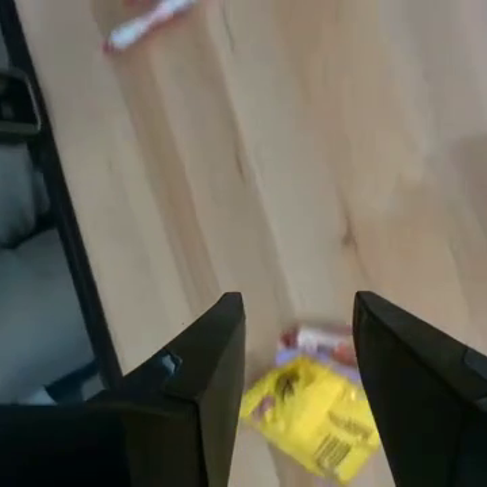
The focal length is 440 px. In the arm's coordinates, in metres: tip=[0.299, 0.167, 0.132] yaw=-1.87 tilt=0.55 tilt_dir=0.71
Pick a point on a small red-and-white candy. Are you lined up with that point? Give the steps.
Small red-and-white candy: at (318, 337)
Going straight down, the gripper lands at: (407, 260)
Offset right in the picture: about -0.044 m
Offset up in the picture: about -0.044 m
Picture right, in the arm's axes = (cos(yaw), sin(yaw)) = (cos(-1.87), sin(-1.87)) = (-0.295, -0.956)
Picture up, in the arm's axes = (-sin(yaw), cos(yaw)) = (0.956, -0.295)
Move = offset right * picture right + offset up * picture up = -0.044 * (-0.295, -0.956) + (-0.044) * (0.956, -0.295) = (-0.029, 0.055) m
New position = tip + move = (0.299, 0.167) + (-0.029, 0.055) = (0.270, 0.222) m
Length of the move = sqrt((-0.029)^2 + 0.055^2) = 0.062 m
Lined up (within 0.02 m)? 0.062 >= 0.02, so no
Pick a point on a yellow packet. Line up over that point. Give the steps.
Yellow packet: at (313, 414)
Going straight down, the gripper lands at: (407, 260)
Offset right in the picture: about -0.043 m
Offset up in the picture: about -0.084 m
Picture right, in the arm's axes = (cos(yaw), sin(yaw)) = (cos(-1.87), sin(-1.87)) = (-0.295, -0.956)
Picture up, in the arm's axes = (-sin(yaw), cos(yaw)) = (0.956, -0.295)
Move = offset right * picture right + offset up * picture up = -0.043 * (-0.295, -0.956) + (-0.084) * (0.956, -0.295) = (-0.068, 0.066) m
New position = tip + move = (0.299, 0.167) + (-0.068, 0.066) = (0.231, 0.233) m
Length of the move = sqrt((-0.068)^2 + 0.066^2) = 0.095 m
Lined up before moving (within 0.02 m)? 0.095 >= 0.02, so no
